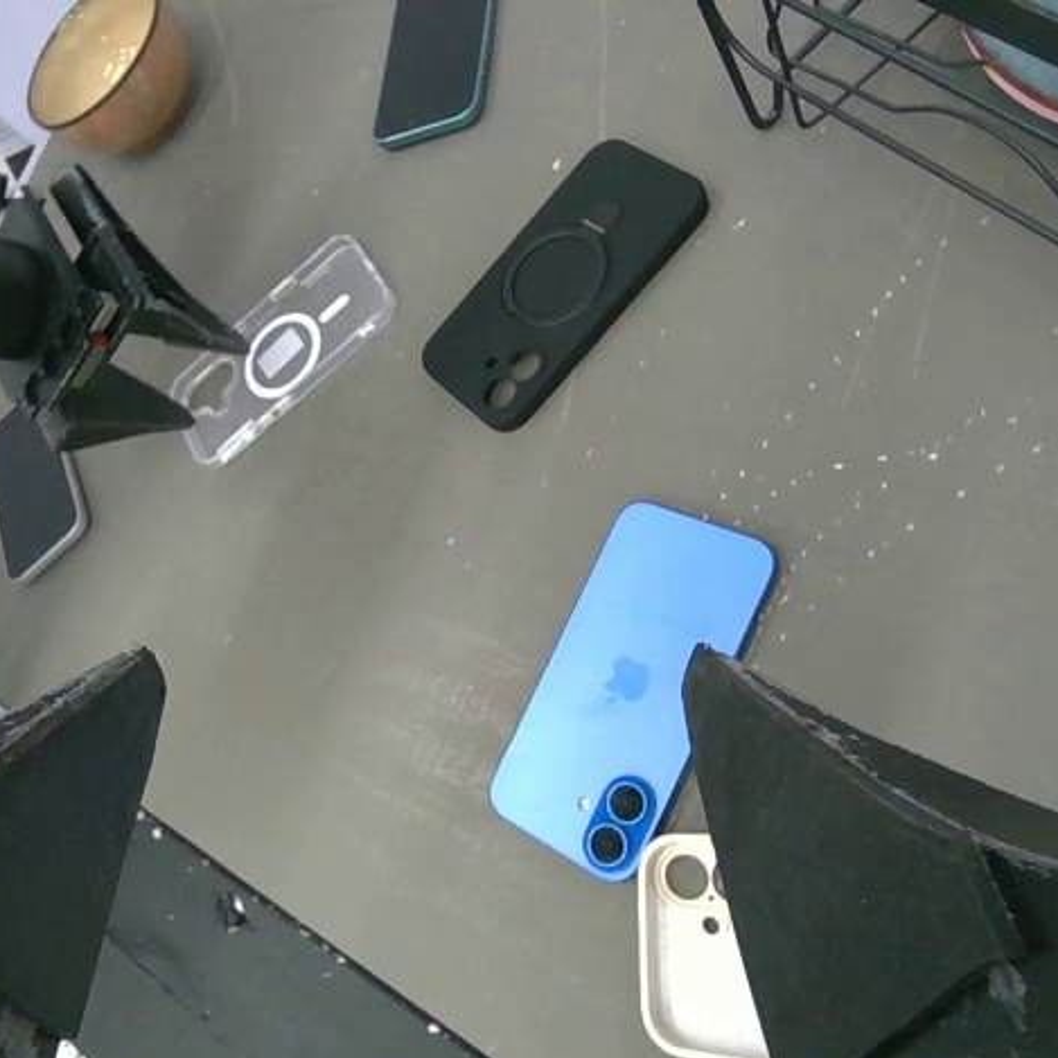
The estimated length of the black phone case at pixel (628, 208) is 15 cm.
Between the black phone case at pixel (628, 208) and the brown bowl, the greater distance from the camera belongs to the brown bowl.
